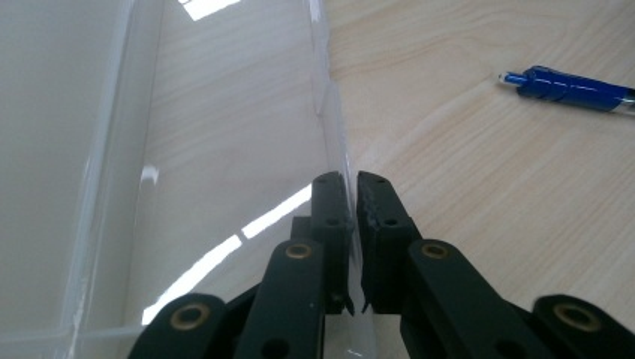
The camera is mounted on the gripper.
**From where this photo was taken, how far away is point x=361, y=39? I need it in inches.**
The camera is 6.1 in from point x=361, y=39.

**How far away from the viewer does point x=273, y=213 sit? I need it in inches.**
Depth: 4.5 in.

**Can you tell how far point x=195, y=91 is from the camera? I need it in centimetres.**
Looks like 13.1 cm.

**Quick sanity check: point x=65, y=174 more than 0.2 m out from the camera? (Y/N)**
N.

